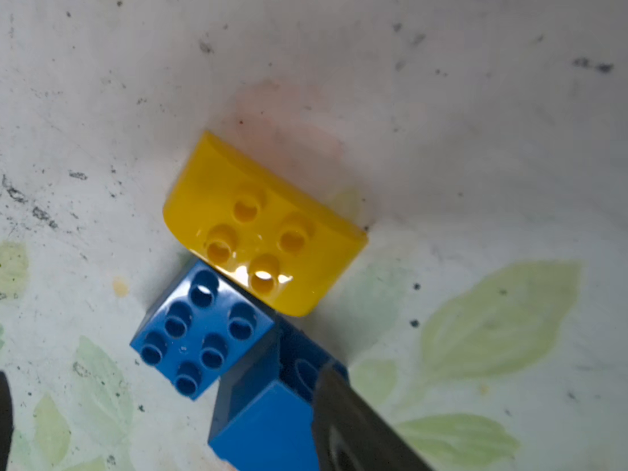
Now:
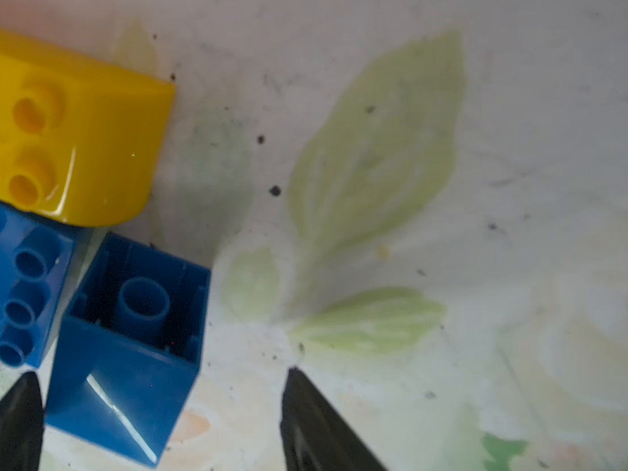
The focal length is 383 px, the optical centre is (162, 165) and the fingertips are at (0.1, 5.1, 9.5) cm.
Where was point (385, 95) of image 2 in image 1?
[516, 286]
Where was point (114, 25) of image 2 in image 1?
[336, 184]
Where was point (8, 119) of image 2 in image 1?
[272, 238]
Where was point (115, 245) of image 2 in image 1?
[285, 328]
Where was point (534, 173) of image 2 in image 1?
[610, 369]
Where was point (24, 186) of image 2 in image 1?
[265, 282]
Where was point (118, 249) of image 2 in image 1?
[286, 331]
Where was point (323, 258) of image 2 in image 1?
[435, 380]
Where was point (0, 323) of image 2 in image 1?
[181, 360]
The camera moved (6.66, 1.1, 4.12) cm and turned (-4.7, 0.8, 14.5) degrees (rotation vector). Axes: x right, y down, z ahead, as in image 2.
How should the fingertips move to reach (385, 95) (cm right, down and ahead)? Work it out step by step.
Match in image 1: (516, 286)
Lens distortion: small
With the camera's turn undone = (516, 286) rotated by (4.7, -0.8, -14.5) degrees = (516, 163)
Shift in x = 516 - 385 = 131 px
Pixels from centre = 516 - 162 = 354 px
Depth = (focal length * move right - pixels from centre * move ahead) / shift = (383 * 6.66 - 354 * 4.12) / 131 = (2550.78 - 1458.48) / 131 = 1092.3 / 131 = 8.3 cm
Right of the camera = (x - centre x) * depth / focal length = (385 - 162) * 8.3 / 383 = 4.8 cm
Down from the camera = (y - centre y) * depth / focal length = (95 - 165) * 8.3 / 383 = -1.5 cm
From the fingertips = (right, down, depth) - fingertips = (4.8, -1.5, 8.3) - (0.1, 5.1, 9.5) = (4.7, -6.6, -1.2) cm
Between the fingers? no
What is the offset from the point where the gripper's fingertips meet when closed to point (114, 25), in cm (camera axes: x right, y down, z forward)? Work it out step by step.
Match in image 1: (336, 184)
Lens distortion: small
With the camera's turn undone = (336, 184) rotated by (4.7, -0.8, -14.5) degrees = (326, 109)
Shift in x = 326 - 114 = 212 px
Pixels from centre = 326 - 162 = 164 px
Depth = (focal length * move right - pixels from centre * move ahead) / shift = (383 * 6.66 - 164 * 4.12) / 212 = (2550.78 - 675.68) / 212 = 1875.1 / 212 = 8.8 cm
Right of the camera: about -1.1 cm
Down from the camera: about -3.0 cm
From the fingertips = (right, down, depth) - fingertips = (-1.1, -3.0, 8.8) - (0.1, 5.1, 9.5) = (-1.2, -8.1, -0.7) cm
Between the fingers? no
